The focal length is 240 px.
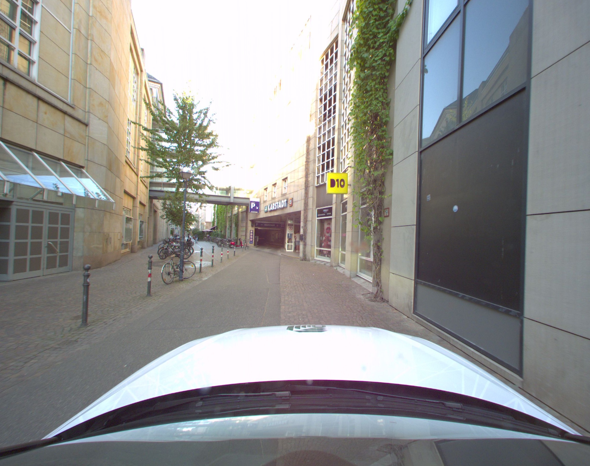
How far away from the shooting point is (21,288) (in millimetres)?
6498

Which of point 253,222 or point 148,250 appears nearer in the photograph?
point 148,250

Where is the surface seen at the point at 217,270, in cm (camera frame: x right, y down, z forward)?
(-362, 172, 1131)

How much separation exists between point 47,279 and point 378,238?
10020mm

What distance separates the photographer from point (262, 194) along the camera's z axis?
24.2 meters

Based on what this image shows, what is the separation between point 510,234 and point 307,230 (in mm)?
12768

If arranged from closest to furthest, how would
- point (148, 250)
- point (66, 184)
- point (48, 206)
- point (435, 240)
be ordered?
point (435, 240)
point (66, 184)
point (48, 206)
point (148, 250)

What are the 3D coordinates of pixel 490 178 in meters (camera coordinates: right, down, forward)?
(2.33, -0.64, 2.77)

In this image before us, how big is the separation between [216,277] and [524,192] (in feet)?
29.8

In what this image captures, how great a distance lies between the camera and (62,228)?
29.0ft

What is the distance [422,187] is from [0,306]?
8.69 m

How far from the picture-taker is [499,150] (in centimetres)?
268

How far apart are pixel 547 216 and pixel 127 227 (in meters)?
19.3

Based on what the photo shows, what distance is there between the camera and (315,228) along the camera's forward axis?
585 inches

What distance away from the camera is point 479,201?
2.92 meters

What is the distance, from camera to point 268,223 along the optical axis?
95.9 ft

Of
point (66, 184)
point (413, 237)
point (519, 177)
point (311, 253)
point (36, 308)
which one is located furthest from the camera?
point (311, 253)

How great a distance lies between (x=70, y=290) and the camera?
663 cm

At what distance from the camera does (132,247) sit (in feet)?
56.6

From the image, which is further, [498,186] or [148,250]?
[148,250]

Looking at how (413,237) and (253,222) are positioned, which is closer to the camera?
(413,237)

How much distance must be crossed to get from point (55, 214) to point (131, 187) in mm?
8266

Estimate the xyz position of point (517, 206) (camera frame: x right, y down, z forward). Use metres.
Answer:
(2.30, -0.27, 2.39)
